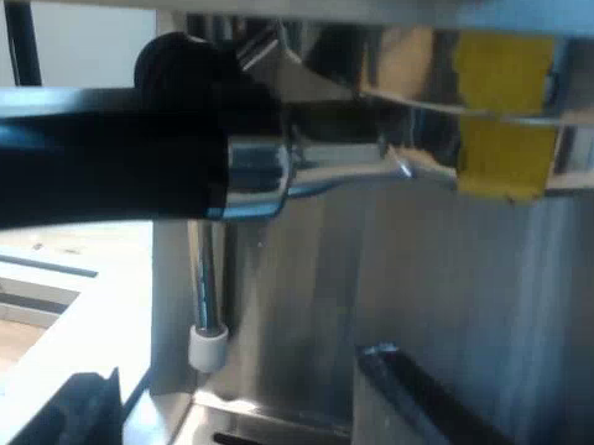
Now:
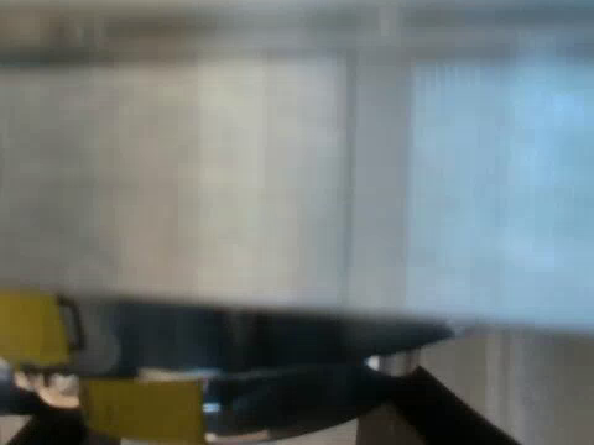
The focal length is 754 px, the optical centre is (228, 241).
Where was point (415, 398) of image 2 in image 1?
out of view
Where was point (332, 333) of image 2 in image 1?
out of view
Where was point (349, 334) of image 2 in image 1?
out of view
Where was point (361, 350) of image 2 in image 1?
out of view
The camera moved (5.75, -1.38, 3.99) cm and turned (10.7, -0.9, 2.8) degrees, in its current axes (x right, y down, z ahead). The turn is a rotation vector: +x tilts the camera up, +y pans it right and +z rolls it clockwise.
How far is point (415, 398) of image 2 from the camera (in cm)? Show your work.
Same point in image 1: out of view, so can't triangulate
Depth ≈ 9.6 cm
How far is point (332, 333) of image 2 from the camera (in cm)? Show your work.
Same point in image 1: out of view, so can't triangulate
Depth ≈ 9.0 cm
